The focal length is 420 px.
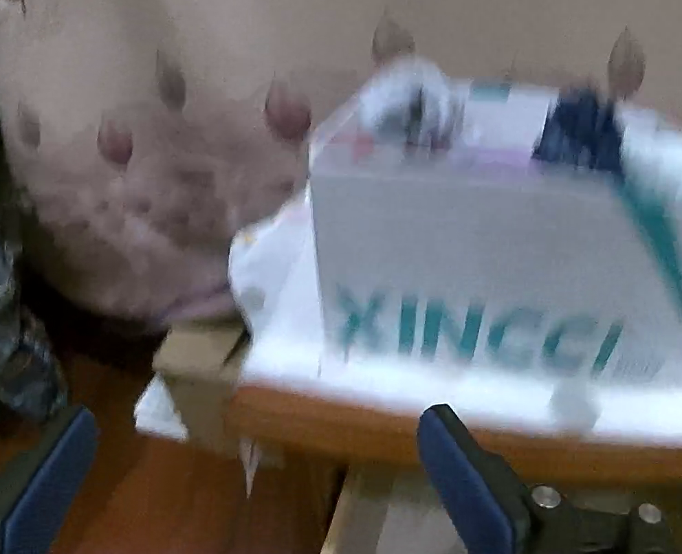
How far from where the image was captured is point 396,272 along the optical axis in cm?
20.5

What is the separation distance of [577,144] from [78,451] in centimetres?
24.4

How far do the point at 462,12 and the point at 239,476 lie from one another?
77.2 cm

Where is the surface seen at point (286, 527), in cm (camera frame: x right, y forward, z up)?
(-7.1, 58.9, -40.0)

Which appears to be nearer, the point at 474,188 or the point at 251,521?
the point at 474,188

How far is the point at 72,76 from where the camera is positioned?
485mm

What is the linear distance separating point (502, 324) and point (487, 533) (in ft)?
0.471

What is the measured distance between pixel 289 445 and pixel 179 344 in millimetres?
461

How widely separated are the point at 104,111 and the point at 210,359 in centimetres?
41.1

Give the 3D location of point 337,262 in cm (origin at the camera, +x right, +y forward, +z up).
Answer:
(-0.1, 21.1, 0.7)

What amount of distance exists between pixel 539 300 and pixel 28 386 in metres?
0.917

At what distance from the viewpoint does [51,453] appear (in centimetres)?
7.1

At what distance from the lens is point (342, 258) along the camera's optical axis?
8.23 inches

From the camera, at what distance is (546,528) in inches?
2.51

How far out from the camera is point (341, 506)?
30.9 cm

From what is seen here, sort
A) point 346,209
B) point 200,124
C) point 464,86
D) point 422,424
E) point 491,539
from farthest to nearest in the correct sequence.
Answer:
1. point 200,124
2. point 464,86
3. point 346,209
4. point 422,424
5. point 491,539

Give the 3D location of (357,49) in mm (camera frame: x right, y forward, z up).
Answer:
(30, 460, 273)

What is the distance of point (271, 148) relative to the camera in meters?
0.542

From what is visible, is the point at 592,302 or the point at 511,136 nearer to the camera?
the point at 592,302

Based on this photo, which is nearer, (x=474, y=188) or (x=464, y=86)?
(x=474, y=188)

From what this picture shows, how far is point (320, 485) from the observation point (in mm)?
303

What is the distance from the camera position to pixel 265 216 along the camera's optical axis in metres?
0.598

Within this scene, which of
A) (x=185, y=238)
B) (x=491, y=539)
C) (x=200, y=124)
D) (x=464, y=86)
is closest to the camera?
(x=491, y=539)
